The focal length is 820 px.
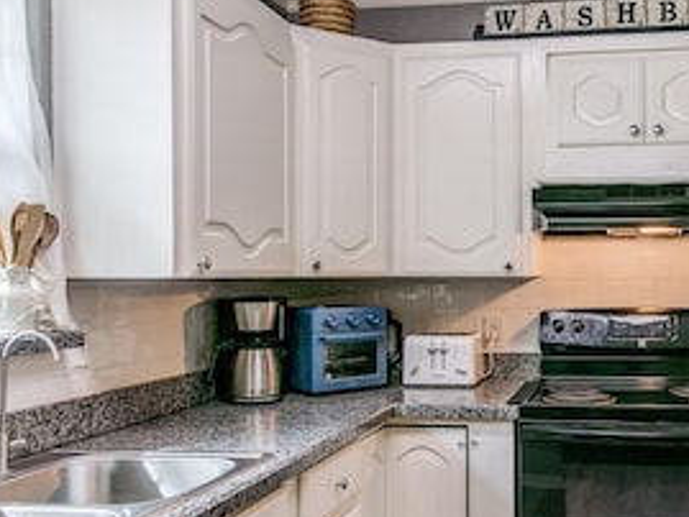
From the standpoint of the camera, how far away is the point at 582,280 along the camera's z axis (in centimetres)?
294

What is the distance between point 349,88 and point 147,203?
978 millimetres

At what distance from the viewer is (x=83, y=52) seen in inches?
83.4

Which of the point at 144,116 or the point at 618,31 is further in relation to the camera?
the point at 618,31

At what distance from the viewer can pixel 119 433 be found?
2.22 m

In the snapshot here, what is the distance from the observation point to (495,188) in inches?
109

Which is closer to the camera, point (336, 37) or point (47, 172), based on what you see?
point (47, 172)

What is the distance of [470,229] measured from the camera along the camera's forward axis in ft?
9.20

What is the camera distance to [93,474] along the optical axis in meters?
1.93

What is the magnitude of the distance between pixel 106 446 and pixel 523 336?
5.14 feet

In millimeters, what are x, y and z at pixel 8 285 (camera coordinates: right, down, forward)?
(-710, 62, 1970)

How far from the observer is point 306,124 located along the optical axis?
106 inches

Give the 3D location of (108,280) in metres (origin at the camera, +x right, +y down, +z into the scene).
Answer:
(-0.57, 0.06, 2.21)

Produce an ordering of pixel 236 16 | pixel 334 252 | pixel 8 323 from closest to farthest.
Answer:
pixel 8 323
pixel 236 16
pixel 334 252

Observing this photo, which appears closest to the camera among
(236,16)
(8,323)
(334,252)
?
(8,323)

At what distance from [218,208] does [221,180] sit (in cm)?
8

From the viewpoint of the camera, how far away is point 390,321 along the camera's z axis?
3.00m

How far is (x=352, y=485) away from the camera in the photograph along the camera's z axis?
2249mm

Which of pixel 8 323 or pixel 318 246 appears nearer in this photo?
pixel 8 323

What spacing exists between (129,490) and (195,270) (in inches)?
21.0

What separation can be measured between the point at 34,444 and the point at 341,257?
111cm

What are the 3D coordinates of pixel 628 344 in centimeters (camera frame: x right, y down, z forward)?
(99, 30, 274)

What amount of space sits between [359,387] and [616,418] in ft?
3.00
